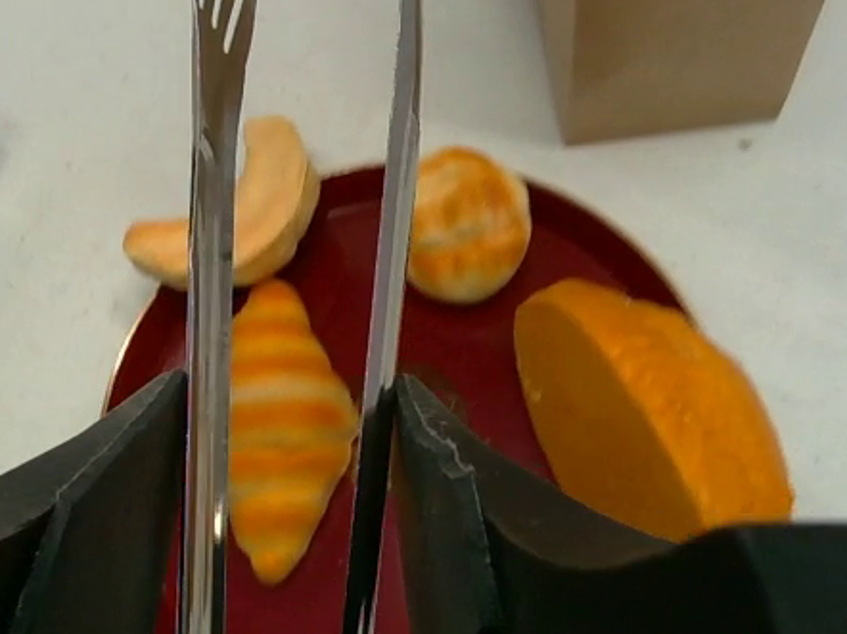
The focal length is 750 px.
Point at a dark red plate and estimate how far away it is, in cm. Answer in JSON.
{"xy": [284, 633], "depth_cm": 34.7}
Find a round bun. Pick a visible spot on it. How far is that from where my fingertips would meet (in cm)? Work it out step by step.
Where the fingertips would meet: at (288, 393), depth ≈ 14.9 cm
Round bun: at (470, 230), depth ≈ 37.2 cm
Forward = object depth − fingertip depth = 37.2 − 14.9 = 22.3 cm
Right of the fingertips ≈ 8.0 cm
Down from the fingertips ≈ -5.6 cm
Distance = √(forward² + right² + down²) = √(22.3² + 8.0² + (-5.6)²) = 24.3 cm
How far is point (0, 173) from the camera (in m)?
0.527
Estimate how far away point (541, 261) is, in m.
0.410
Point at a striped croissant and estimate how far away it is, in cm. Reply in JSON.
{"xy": [292, 405], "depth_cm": 34.6}
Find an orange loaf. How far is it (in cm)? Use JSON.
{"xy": [654, 428], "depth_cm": 27.0}
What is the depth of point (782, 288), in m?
0.381
